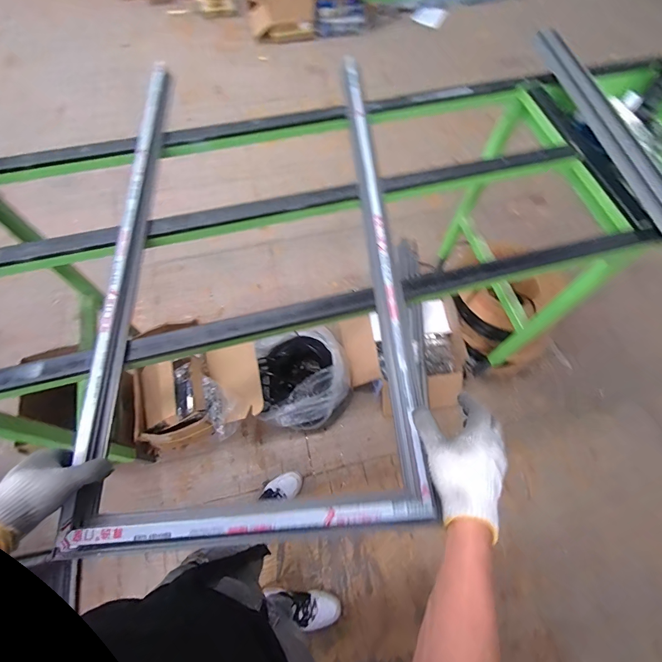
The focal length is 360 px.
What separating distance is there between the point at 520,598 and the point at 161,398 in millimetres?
1306

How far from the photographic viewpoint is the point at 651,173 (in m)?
0.80

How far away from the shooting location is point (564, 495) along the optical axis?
4.148 ft

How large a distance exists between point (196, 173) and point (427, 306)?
4.615 ft

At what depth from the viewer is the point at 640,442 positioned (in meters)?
1.23

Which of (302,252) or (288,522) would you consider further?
(302,252)

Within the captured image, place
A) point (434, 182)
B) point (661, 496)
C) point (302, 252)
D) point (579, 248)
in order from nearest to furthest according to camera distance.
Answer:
point (579, 248) < point (434, 182) < point (661, 496) < point (302, 252)

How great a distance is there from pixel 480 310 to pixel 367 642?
3.721ft

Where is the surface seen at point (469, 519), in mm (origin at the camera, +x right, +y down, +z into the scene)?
(152, 208, 394)

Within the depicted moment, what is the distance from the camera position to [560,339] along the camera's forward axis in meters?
1.51

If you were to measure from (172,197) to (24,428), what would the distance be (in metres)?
1.52

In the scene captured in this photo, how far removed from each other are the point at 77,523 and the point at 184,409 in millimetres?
808

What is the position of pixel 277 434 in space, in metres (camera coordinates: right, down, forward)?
(-0.209, 0.403, 1.390)

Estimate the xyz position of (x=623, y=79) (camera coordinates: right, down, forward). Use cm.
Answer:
(77.8, -66.8, 95.1)

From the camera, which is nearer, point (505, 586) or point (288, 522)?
point (288, 522)

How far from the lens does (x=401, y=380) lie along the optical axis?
1.921 ft

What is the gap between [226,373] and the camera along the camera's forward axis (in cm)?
132.4

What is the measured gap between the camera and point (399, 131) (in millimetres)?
1876

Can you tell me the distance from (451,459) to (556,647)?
99.6 cm

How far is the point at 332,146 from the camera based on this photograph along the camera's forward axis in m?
2.04

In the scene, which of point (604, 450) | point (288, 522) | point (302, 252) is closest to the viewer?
point (288, 522)

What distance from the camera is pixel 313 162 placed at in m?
2.10

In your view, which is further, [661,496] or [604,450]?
[604,450]
